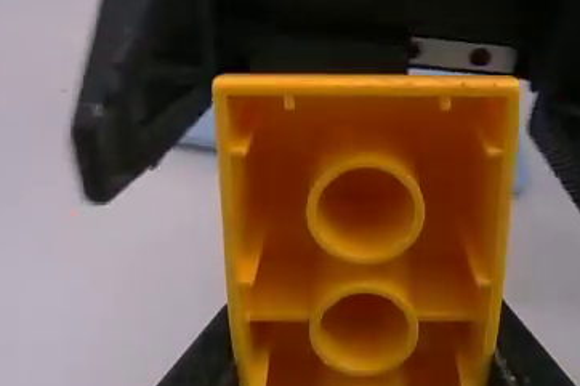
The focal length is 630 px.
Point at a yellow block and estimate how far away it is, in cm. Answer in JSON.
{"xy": [369, 184], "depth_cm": 7.9}
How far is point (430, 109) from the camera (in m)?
0.073
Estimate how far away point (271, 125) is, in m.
0.074
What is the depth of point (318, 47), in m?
0.164
